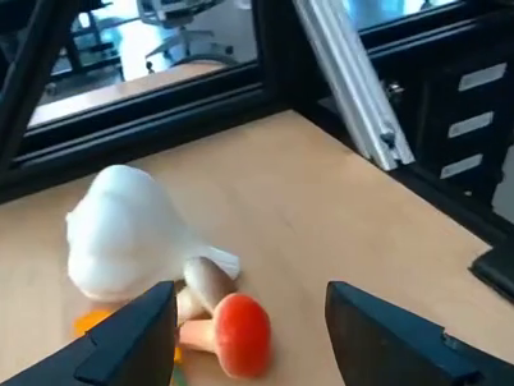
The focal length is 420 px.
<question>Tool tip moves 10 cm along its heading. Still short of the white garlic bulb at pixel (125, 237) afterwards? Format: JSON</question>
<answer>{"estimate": false}</answer>
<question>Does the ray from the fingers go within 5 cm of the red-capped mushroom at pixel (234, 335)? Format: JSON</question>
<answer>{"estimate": true}</answer>
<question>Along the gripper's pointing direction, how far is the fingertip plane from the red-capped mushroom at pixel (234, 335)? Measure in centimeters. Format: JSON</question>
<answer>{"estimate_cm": 2.5}</answer>
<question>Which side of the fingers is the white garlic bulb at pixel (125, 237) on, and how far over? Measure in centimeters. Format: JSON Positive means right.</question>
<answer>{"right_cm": -4.7}</answer>
